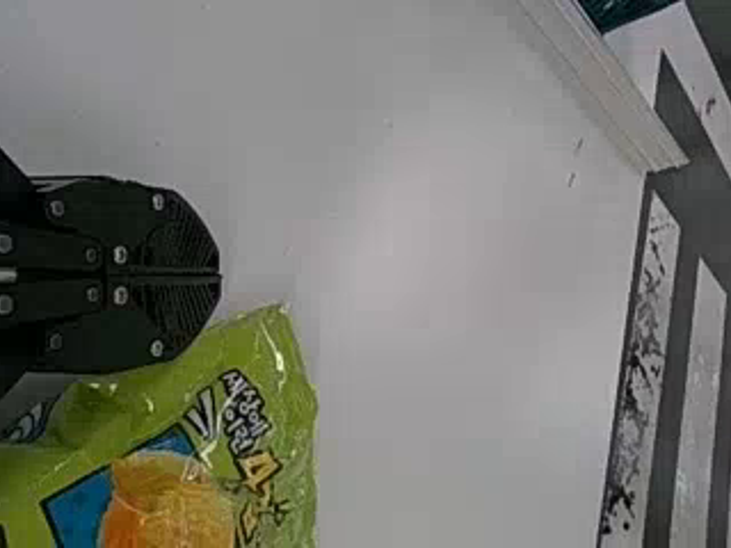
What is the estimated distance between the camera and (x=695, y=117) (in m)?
2.953

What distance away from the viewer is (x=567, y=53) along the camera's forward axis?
404mm

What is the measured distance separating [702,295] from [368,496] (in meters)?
3.279

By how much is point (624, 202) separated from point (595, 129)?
87 mm

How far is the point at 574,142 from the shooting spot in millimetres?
437

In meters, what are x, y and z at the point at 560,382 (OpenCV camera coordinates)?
(0.161, 0.089, 0.405)

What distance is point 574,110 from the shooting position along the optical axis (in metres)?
0.438

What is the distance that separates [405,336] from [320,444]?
80 millimetres

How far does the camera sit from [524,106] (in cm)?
38.8

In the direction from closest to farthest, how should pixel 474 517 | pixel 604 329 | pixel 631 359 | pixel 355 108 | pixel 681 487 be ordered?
pixel 355 108
pixel 474 517
pixel 604 329
pixel 631 359
pixel 681 487

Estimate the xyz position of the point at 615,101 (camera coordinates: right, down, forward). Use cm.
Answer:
(22.5, -15.5, 43.9)

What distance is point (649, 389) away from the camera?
232.5 centimetres

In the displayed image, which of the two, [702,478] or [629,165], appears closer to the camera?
[629,165]

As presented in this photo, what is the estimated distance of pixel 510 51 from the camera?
37.8 centimetres

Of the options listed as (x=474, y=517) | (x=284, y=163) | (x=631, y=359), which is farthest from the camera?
(x=631, y=359)

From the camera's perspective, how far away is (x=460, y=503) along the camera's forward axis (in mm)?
320

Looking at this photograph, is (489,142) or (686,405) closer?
(489,142)

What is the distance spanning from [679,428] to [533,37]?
2818 millimetres

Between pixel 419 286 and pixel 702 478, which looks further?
pixel 702 478

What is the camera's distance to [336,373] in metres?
0.264

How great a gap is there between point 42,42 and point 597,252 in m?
0.437

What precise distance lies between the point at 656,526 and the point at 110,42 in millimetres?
2883

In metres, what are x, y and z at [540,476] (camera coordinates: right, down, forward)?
(0.135, 0.156, 0.380)
